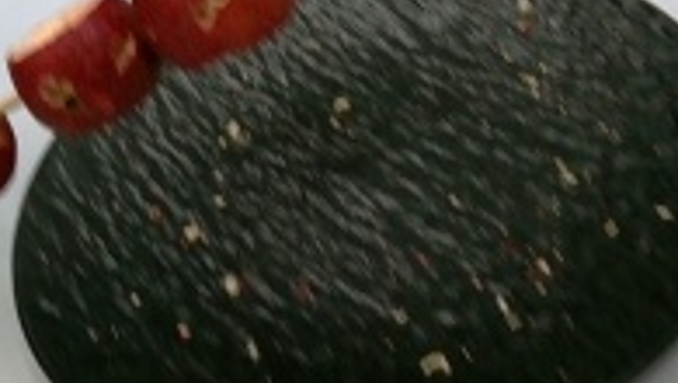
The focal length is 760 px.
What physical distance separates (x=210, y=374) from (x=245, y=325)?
0.018 meters

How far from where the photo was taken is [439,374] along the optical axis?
17.5 cm

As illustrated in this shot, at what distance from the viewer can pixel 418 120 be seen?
0.245m

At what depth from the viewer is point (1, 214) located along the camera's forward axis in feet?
0.893

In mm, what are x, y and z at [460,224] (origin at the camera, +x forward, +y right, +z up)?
(212, 33, -9)

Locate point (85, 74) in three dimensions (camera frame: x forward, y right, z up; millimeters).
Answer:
(146, -50, 23)

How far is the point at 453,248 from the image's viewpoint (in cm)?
20.6

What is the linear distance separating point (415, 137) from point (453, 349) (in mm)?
81

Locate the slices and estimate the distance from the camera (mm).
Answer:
[85, 53], 146 mm

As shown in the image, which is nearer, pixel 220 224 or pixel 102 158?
pixel 220 224

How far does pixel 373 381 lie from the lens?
17.8cm

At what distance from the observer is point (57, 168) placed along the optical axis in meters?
0.247

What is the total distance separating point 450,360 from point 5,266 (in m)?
0.160

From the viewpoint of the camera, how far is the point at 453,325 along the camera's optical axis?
18.7cm

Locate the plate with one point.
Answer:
(519, 168)

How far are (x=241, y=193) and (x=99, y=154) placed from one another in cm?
5.4

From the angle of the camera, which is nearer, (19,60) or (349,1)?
(19,60)

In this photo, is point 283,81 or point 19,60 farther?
point 283,81

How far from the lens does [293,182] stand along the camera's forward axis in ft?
0.780
